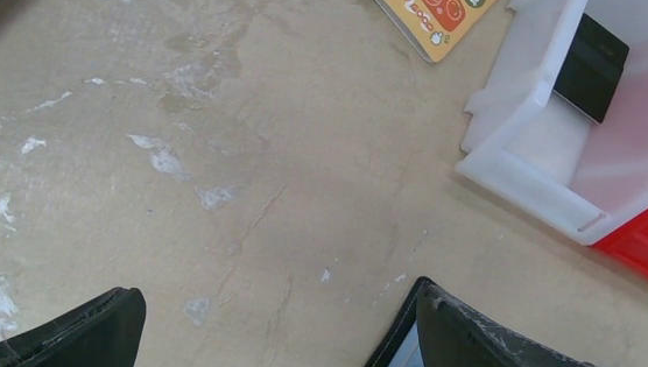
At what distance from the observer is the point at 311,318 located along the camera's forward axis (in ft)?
1.053

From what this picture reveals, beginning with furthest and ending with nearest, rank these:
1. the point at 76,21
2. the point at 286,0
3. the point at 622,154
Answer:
the point at 622,154 → the point at 286,0 → the point at 76,21

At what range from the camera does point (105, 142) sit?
0.289m

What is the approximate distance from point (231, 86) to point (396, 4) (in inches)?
4.99

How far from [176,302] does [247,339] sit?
0.164ft

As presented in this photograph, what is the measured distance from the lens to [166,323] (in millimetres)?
291

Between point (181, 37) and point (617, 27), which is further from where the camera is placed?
point (617, 27)

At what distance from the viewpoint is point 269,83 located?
32.5 centimetres

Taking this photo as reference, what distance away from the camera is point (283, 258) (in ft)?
1.044

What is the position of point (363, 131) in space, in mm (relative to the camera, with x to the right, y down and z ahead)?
(26, -35, 344)

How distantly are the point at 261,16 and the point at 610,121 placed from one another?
27.3 cm

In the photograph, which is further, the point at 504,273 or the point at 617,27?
the point at 617,27

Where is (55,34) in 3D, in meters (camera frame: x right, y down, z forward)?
(-0.155, -0.086, 0.285)

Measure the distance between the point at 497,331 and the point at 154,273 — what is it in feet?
0.763

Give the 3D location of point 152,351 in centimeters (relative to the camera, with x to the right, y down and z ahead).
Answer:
(-10.2, 10.0, 28.7)

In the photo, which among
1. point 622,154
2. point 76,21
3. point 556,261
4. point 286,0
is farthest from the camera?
point 556,261

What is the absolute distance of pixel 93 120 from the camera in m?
0.288

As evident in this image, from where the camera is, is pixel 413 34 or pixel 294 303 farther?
pixel 413 34

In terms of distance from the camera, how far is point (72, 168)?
0.282m

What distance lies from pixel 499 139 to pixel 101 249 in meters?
0.248

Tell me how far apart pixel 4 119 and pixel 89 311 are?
21.2 cm

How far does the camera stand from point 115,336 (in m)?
0.121

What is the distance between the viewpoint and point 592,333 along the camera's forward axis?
15.55 inches
